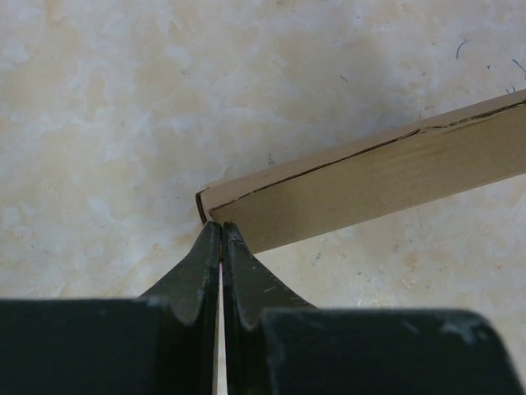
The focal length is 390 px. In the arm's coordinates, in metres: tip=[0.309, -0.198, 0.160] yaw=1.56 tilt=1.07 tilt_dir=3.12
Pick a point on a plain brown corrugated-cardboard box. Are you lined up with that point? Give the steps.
Plain brown corrugated-cardboard box: pixel (507, 136)
Where the gripper would land if lowered vertically: (217, 248)
Gap right in the picture: about 0.112 m
Gap up in the picture: about 0.037 m
Picture right, in the arm's axes = (cos(yaw), sin(yaw)) = (cos(1.56), sin(1.56)) = (0.011, 1.000)
Picture up, in the arm's axes = (-sin(yaw), cos(yaw)) = (-1.000, 0.011)
Move = gap right * picture right + gap up * picture up = 0.112 * (0.011, 1.000) + 0.037 * (-1.000, 0.011) = (-0.036, 0.112) m
New position = tip + move = (0.309, -0.198) + (-0.036, 0.112) = (0.273, -0.086) m
Distance to move = sqrt((-0.036)^2 + 0.112^2) = 0.118 m
Lined up (within 0.02 m)? 0.118 >= 0.02, so no
